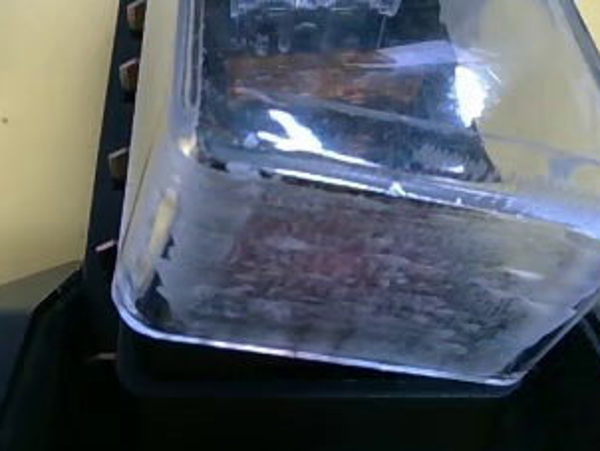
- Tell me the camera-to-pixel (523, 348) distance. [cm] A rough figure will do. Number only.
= 7
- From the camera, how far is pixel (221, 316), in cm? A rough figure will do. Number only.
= 7
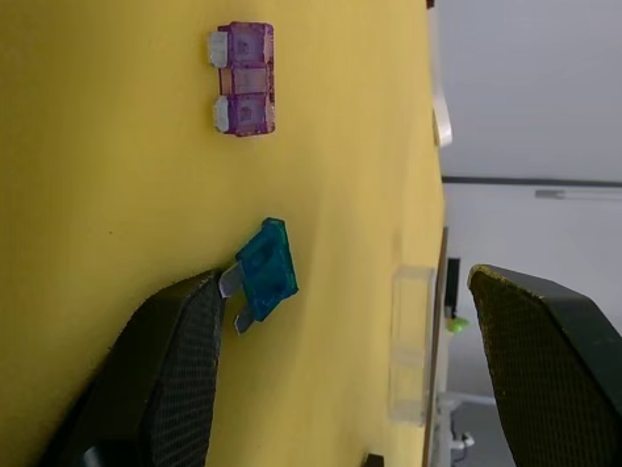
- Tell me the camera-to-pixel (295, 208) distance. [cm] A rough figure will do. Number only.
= 13
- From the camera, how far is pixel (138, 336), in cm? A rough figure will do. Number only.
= 6
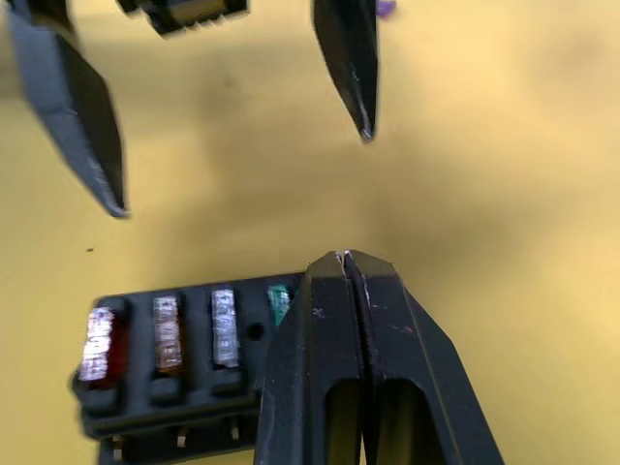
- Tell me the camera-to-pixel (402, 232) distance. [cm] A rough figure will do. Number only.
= 14
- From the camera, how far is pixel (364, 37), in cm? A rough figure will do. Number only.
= 11
